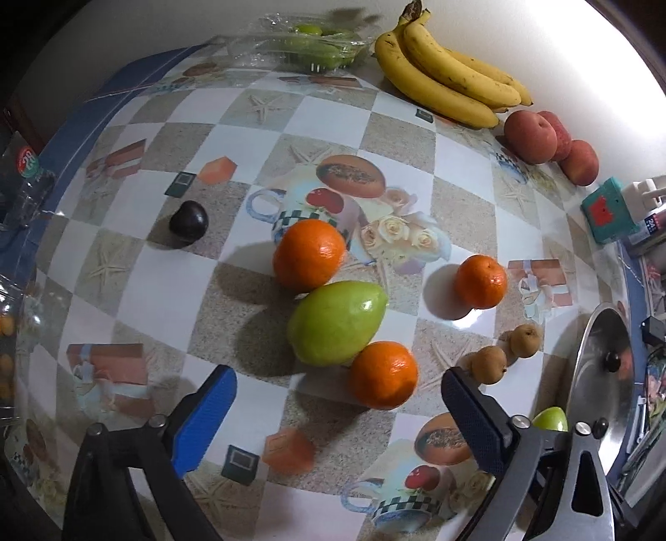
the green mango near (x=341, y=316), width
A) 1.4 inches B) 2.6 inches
A
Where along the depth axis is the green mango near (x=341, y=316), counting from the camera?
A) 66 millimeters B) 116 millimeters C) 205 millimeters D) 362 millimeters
B
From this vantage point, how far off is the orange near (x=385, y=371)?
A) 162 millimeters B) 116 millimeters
B
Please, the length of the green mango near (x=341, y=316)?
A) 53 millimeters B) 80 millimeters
A
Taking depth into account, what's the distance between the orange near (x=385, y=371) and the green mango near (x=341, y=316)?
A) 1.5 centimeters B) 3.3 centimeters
B
